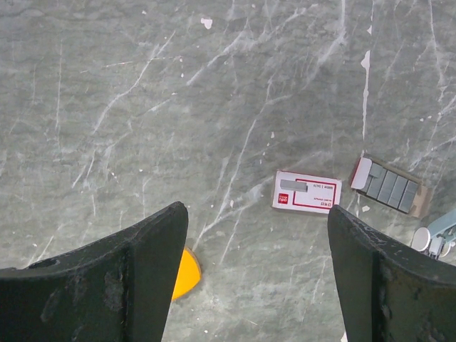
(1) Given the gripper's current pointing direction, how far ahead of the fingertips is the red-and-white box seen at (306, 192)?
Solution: 10.1 centimetres.
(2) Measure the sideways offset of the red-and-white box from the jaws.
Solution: 4.3 centimetres right.
